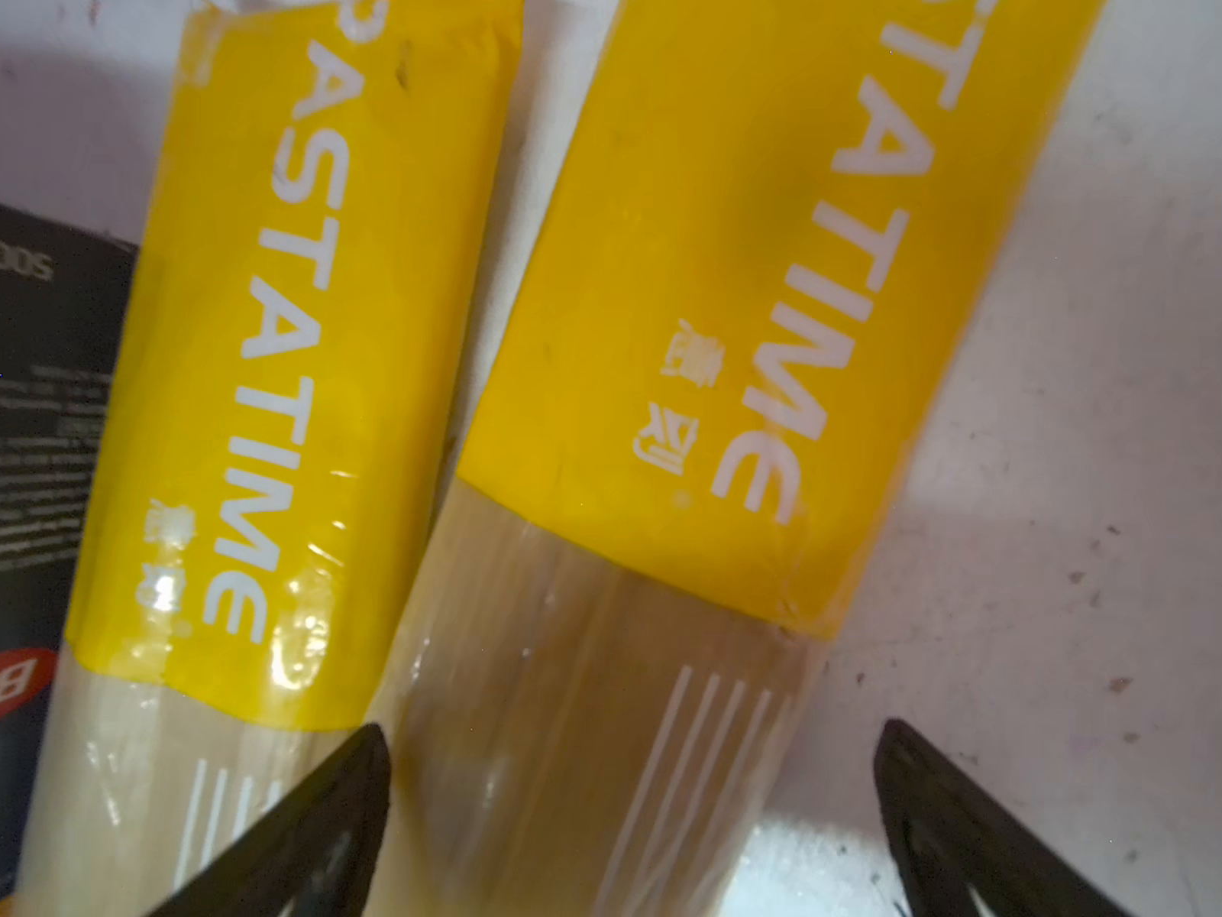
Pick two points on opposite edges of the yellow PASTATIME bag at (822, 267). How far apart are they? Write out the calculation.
Real size ≈ 7.6 cm
Edges: (568, 161), (964, 326)
Size in pixels = √((964 − 568)² + (326 − 161)²) = 429 px
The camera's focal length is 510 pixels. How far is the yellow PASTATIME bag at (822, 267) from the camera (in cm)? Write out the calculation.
Depth = focal length × real size ÷ size in pixels = 510 × 7.6 ÷ 429 = 9.0 cm
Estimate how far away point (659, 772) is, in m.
0.087
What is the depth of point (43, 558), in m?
0.118
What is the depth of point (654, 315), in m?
0.085
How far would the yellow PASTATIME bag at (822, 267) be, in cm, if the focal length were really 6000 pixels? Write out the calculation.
Depth = focal length × real size ÷ size in pixels = 6000 × 7.6 ÷ 429 = 106.3 cm
